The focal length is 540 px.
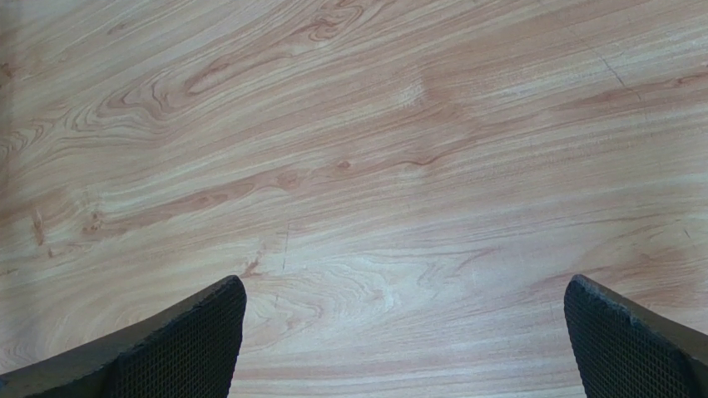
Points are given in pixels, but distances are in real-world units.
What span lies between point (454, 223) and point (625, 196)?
98mm

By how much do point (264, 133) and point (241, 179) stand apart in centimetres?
4.0

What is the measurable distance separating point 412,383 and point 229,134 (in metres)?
0.233

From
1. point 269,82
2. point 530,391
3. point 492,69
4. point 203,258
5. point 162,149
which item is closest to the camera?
point 530,391

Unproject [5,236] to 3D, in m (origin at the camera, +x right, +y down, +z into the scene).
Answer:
(-0.362, 0.040, 0.597)

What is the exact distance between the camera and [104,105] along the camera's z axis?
515mm

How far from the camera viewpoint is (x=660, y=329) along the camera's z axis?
9.4 cm

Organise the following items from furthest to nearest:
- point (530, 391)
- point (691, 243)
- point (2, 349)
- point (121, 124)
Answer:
point (2, 349), point (121, 124), point (530, 391), point (691, 243)

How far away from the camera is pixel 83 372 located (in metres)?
0.084

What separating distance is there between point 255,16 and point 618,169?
0.939 feet

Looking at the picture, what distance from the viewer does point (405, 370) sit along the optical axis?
0.335 meters

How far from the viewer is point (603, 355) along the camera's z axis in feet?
0.368

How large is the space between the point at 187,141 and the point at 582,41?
0.311 meters

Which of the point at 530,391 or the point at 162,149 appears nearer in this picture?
the point at 530,391

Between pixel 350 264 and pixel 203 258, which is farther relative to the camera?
pixel 203 258

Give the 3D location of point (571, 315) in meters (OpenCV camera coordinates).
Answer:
(0.058, 0.031, 0.136)

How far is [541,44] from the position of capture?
29.8cm

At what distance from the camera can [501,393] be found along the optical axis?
0.300 meters

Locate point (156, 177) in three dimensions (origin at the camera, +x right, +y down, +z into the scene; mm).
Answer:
(-164, -18, 471)

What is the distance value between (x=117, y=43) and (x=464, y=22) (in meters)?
0.336

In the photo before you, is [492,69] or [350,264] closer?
[492,69]

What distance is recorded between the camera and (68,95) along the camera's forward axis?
21.50 inches

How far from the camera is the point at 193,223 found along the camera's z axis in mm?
444
